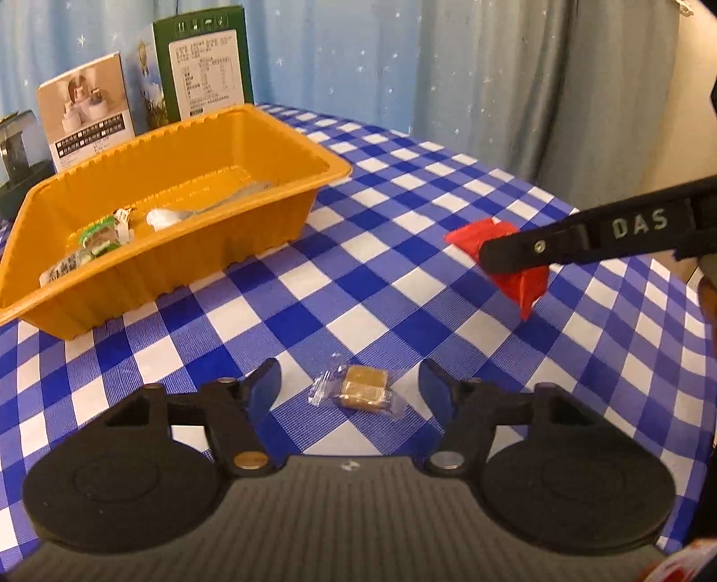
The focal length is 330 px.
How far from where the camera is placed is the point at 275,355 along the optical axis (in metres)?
0.183

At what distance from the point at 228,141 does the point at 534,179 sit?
4.068 feet

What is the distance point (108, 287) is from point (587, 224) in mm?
251

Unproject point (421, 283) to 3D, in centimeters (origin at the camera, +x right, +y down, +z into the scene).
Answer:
(5.0, 0.0, 22.6)

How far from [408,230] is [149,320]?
210 millimetres

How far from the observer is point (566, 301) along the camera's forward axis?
0.688ft

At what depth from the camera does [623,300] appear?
0.208 m

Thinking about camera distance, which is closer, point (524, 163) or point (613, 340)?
point (613, 340)

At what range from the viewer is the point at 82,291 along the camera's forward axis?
6.18 inches

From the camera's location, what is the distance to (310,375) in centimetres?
17.4

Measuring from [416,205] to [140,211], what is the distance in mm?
279

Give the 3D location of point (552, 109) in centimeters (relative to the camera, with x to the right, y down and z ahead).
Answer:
(75.0, -64.1, 94.1)

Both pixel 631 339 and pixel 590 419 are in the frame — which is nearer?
pixel 590 419

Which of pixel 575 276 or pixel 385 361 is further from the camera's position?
pixel 575 276

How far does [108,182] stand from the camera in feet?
0.890

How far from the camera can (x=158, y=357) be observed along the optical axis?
17.7 centimetres

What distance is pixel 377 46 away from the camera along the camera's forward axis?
702 millimetres

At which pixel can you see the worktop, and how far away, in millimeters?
(372, 286), 224 millimeters
